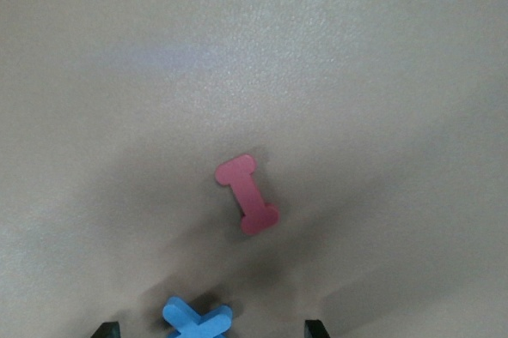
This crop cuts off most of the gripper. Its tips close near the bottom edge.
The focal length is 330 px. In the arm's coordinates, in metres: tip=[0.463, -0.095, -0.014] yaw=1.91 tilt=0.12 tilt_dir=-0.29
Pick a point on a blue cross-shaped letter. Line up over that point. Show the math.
Blue cross-shaped letter: pixel (197, 330)
Going straight down, the gripper lands at: (212, 328)
Offset right in the image ≈ -0.005 m
Offset up in the image ≈ 0.006 m
Image right, in the arm's axes = (cos(yaw), sin(yaw)) = (cos(1.91), sin(1.91)) = (-0.333, 0.943)
Image up, in the arm's axes = (-sin(yaw), cos(yaw)) = (-0.943, -0.333)
Move = offset right × image right + offset up × image up = -0.005 × (-0.333, 0.943) + 0.006 × (-0.943, -0.333) = (-0.004, -0.007) m
Target = tip + move = (0.463, -0.095) + (-0.004, -0.007) = (0.459, -0.102) m
Distance to move = √((-0.004)² + (-0.007)²) = 0.008 m
Lined up before the move (within 0.02 m)? 0.008 < 0.02, so yes
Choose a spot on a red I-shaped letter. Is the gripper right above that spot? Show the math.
Red I-shaped letter: pixel (234, 173)
Going straight down, the gripper lands at: (212, 328)
Offset right in the image ≈ 0.013 m
Offset up in the image ≈ 0.078 m
Image right, in the arm's axes = (cos(yaw), sin(yaw)) = (cos(1.91), sin(1.91)) = (-0.333, 0.943)
Image up, in the arm's axes = (-sin(yaw), cos(yaw)) = (-0.943, -0.333)
Move = offset right × image right + offset up × image up = 0.013 × (-0.333, 0.943) + 0.078 × (-0.943, -0.333) = (-0.078, -0.014) m
Target = tip + move = (0.463, -0.095) + (-0.078, -0.014) = (0.385, -0.109) m
Distance to move = √((-0.078)² + (-0.014)²) = 0.079 m
Lined up (within 0.02 m)? 0.079 ≥ 0.02, so no
